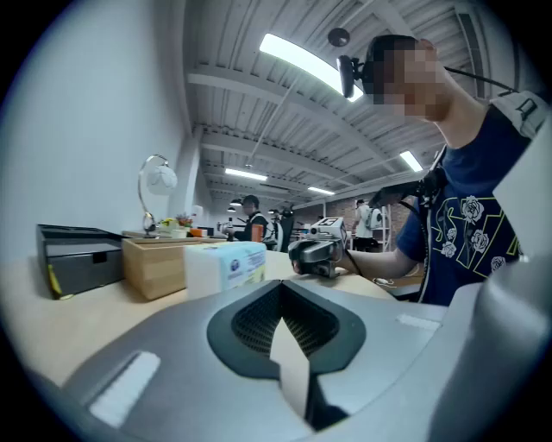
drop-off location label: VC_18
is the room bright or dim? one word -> bright
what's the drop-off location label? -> VC_18
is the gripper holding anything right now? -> no, nothing visible
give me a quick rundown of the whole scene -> Wide fisheye view of a light wood table in a large white room with a beamed ceiling and strip lights. On the table are a dark box, a wooden box, a blue and white pack and a dark handheld device. A person in a dark blue floral-print shirt with head-mounted gear stands on the right, and other people are in the background.
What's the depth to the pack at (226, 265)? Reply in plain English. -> 0.14 meters, roughly.
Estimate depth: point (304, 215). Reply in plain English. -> Around 5.03 meters.
